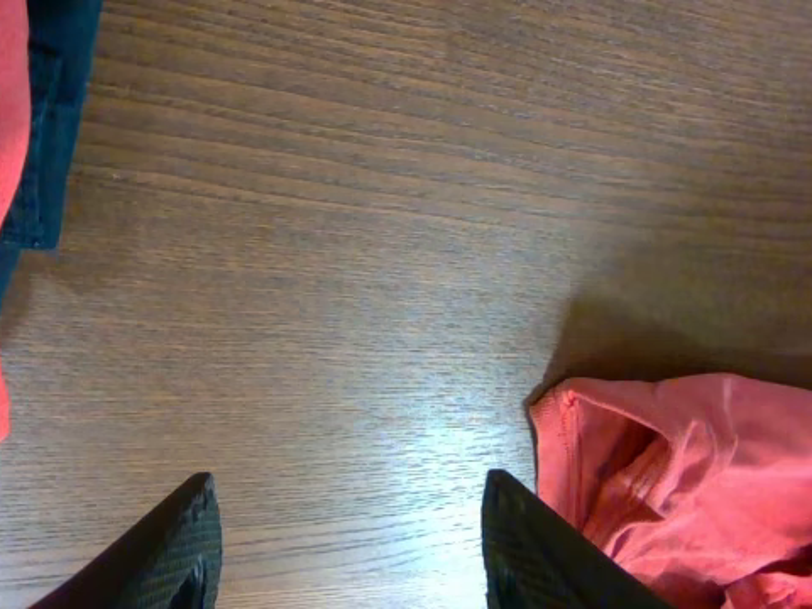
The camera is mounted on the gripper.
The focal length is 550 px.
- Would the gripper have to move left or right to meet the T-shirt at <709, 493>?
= right
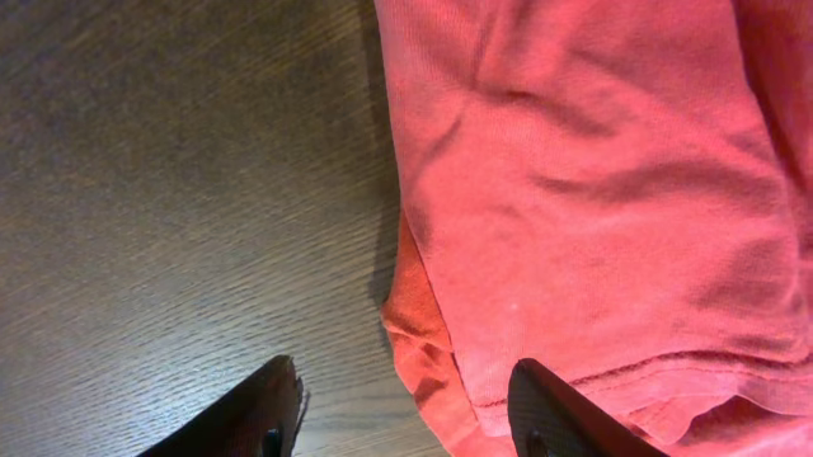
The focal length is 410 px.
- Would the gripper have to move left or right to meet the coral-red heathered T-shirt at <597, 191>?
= right
